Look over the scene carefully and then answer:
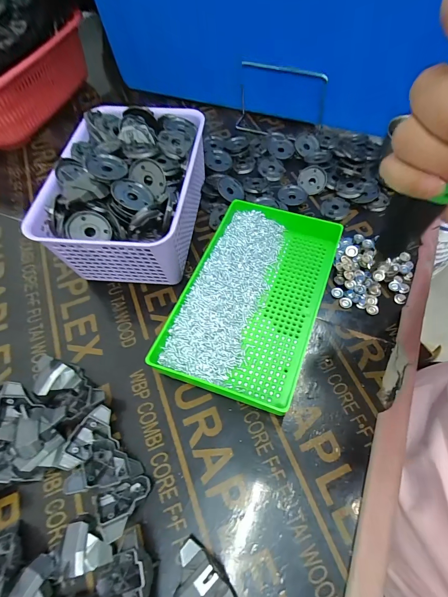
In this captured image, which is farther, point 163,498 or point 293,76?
point 293,76

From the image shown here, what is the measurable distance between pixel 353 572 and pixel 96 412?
10.66 inches

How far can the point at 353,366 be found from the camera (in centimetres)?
29.5

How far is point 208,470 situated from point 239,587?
0.092 meters

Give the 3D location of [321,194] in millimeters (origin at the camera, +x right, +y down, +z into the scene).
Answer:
(152, -154, 437)

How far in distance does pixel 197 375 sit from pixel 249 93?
1.791ft

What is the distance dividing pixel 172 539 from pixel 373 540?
17.4 cm

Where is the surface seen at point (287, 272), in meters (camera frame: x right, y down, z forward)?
(0.084, -0.031, 0.357)

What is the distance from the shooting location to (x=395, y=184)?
0.168 metres

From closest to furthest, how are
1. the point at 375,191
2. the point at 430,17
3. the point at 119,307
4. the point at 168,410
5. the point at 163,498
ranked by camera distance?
the point at 163,498
the point at 168,410
the point at 119,307
the point at 375,191
the point at 430,17

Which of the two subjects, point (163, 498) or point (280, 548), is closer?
point (280, 548)

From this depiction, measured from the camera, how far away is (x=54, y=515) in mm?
258

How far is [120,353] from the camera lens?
344 mm

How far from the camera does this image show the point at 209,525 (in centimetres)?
23.5

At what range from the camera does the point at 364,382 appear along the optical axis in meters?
0.283

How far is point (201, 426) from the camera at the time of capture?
28.2 centimetres

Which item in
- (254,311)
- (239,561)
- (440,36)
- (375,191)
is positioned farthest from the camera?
(440,36)

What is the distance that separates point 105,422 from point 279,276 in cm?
24.9

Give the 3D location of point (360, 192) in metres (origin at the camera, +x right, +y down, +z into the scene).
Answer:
(0.203, -0.153, 0.417)

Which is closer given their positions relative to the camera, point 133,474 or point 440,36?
point 133,474

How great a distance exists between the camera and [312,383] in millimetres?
290

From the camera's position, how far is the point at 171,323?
0.311 meters

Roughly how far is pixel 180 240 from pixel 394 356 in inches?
11.79
